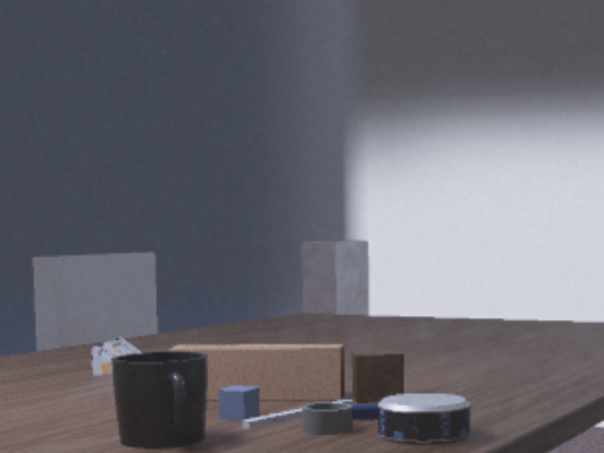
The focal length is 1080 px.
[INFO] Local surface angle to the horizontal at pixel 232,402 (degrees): 89
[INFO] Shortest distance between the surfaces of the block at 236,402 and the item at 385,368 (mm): 124
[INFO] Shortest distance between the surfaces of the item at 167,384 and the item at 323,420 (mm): 91
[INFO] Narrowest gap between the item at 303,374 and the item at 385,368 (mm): 10
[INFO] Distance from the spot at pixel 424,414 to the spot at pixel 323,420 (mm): 109
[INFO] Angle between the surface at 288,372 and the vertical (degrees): 0
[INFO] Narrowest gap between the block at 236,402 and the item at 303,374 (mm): 94
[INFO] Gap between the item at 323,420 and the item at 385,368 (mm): 137
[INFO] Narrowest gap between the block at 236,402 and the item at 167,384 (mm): 72
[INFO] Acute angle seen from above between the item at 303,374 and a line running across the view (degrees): 9
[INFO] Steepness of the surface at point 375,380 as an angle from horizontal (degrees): 90
